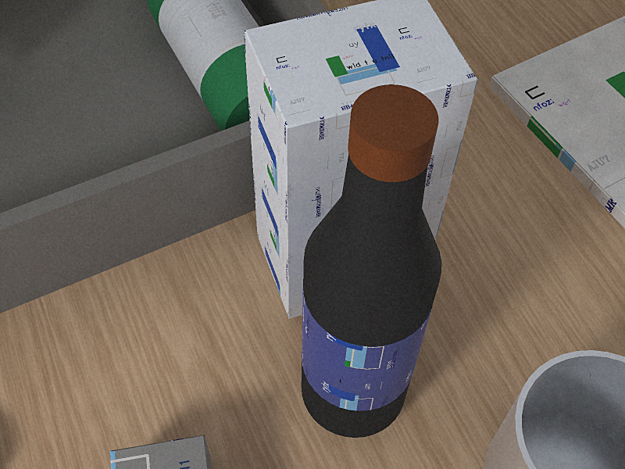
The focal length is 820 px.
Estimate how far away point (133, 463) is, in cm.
40.9
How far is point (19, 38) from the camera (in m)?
0.619
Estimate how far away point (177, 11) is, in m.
0.563
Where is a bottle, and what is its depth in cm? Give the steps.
Location: (371, 269)
Edges: (304, 259), (441, 262)
Size in the image = √((441 - 304)² + (262 - 259)²) = 137 px
Physical size ≈ 5.8 cm
Distance from the camera = focal length × physical size / size in the image = 820 × 5.8 / 137 = 34.7 cm
